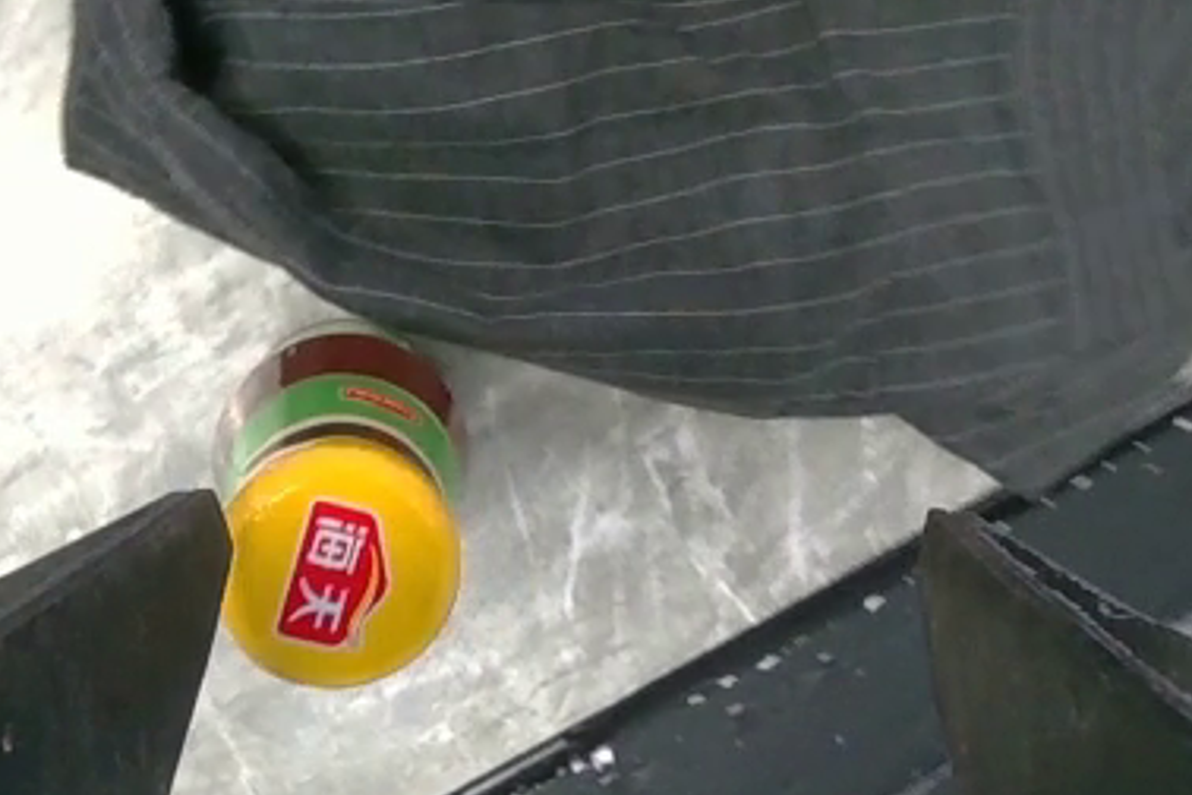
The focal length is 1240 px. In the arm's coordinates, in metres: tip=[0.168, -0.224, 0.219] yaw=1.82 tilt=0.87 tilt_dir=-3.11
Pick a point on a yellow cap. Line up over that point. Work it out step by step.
Yellow cap: at (338, 572)
Where the gripper would land: (422, 413)
Offset right in the image ≈ -0.027 m
Offset up in the image ≈ -0.009 m
Image right, in the arm's axes = (cos(yaw), sin(yaw)) = (cos(1.82), sin(1.82)) = (-0.247, 0.969)
Image up, in the arm's axes = (-sin(yaw), cos(yaw)) = (-0.969, -0.247)
Move = offset right × image right + offset up × image up = -0.027 × (-0.247, 0.969) + (-0.009) × (-0.969, -0.247) = (0.015, -0.024) m
Goal = tip + move = (0.168, -0.224) + (0.015, -0.024) = (0.183, -0.248) m
Distance to move = √(0.015² + (-0.024)²) = 0.028 m
Lined up before the move (within 0.02 m)? 0.028 ≥ 0.02, so no
